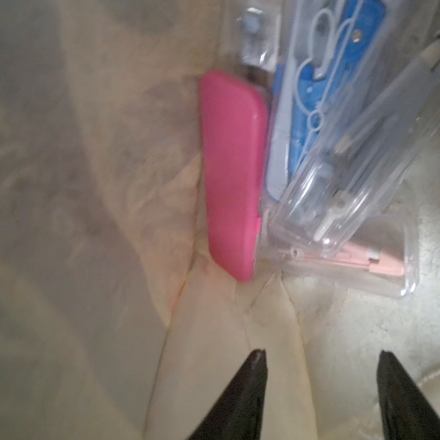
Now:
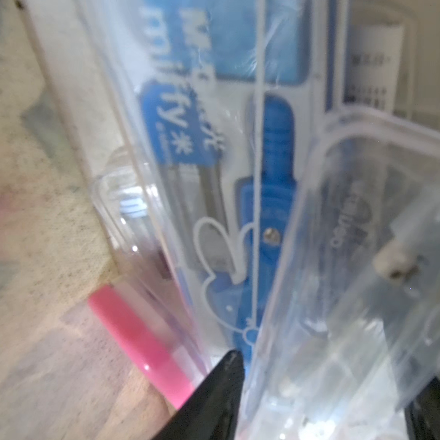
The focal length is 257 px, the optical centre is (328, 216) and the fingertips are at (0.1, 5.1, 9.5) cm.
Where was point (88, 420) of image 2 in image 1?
[166, 166]
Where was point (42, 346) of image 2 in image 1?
[169, 87]
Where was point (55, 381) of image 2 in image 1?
[165, 117]
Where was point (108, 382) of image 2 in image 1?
[183, 151]
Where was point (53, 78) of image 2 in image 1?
out of view
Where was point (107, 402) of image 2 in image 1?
[177, 164]
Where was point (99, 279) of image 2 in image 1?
[207, 69]
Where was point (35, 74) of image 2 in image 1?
out of view
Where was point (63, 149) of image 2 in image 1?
out of view
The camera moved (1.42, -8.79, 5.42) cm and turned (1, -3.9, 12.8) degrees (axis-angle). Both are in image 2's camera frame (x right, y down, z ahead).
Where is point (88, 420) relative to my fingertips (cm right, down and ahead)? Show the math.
Match in image 1: (166, 166)
Lens distortion: small, but non-square pixels can throw off triangulation
Estimated depth ≈ 12.2 cm
Right of the camera ≈ -11.4 cm
Down from the camera ≈ 9.1 cm
Offset = (right, down, depth) − fingertips = (-11.4, 9.1, 12.2) − (0.1, 5.1, 9.5) = (-11.5, 4.0, 2.7) cm
Between the fingers? no
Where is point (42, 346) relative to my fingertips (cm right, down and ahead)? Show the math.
Match in image 1: (169, 87)
Lens distortion: small, but non-square pixels can throw off triangulation
Estimated depth ≈ 10.2 cm
Right of the camera ≈ -11.4 cm
Down from the camera ≈ 4.8 cm
Offset = (right, down, depth) − fingertips = (-11.4, 4.8, 10.2) − (0.1, 5.1, 9.5) = (-11.5, -0.3, 0.7) cm
Between the fingers? no
